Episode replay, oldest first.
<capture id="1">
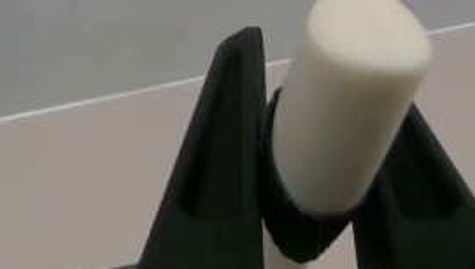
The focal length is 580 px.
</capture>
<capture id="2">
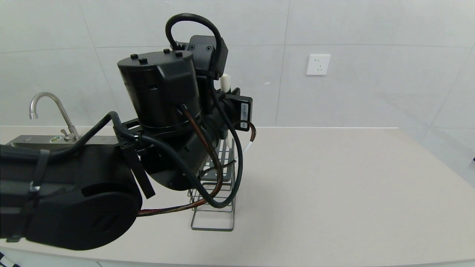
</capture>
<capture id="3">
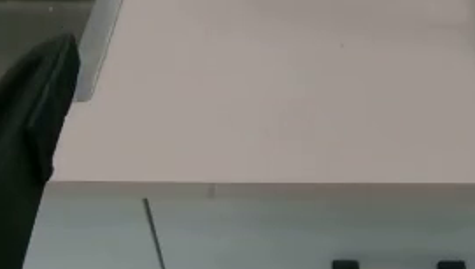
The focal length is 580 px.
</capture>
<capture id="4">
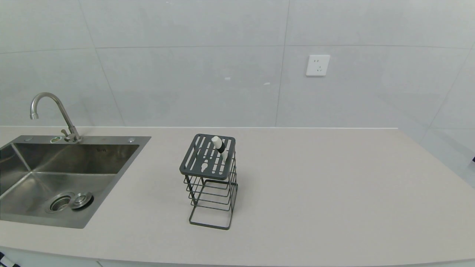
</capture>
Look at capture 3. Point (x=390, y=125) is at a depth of 14.4 inches.
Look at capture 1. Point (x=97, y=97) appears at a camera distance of 26.7 inches.
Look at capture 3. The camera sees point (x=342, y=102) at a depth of 15.0 inches.
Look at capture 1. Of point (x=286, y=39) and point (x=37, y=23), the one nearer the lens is point (x=37, y=23).
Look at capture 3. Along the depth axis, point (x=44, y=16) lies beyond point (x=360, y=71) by 13.0 inches.
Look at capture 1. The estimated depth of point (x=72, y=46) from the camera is 24.7 inches.
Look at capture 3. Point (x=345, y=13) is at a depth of 17.6 inches.
